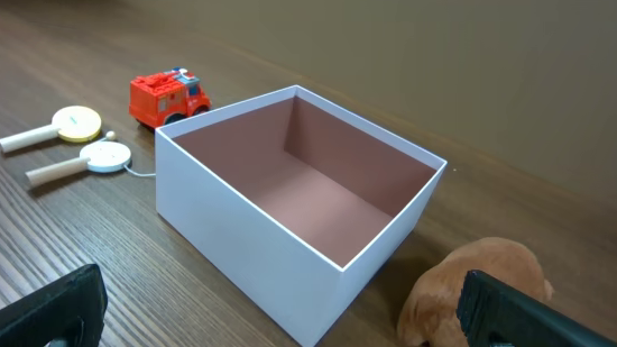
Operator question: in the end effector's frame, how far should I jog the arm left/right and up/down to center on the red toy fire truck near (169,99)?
Left: 14.2 centimeters, then down: 5.1 centimeters.

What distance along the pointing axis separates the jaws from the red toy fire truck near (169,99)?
33.7 centimeters.

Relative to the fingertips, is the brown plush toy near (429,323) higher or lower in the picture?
Lower.

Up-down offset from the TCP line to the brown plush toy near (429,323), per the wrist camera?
Down: 15.5 centimeters.

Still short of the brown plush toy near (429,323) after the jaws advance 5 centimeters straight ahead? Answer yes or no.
Yes.

